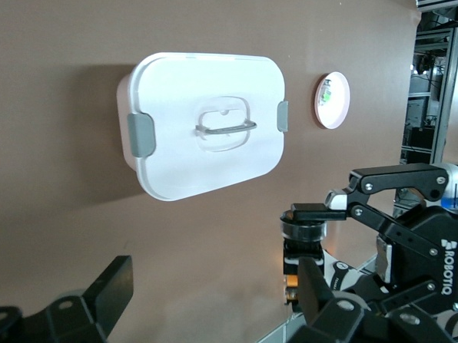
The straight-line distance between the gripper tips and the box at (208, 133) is 35.5 cm.
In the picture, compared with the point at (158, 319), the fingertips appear higher.
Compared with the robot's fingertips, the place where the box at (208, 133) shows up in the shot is higher.
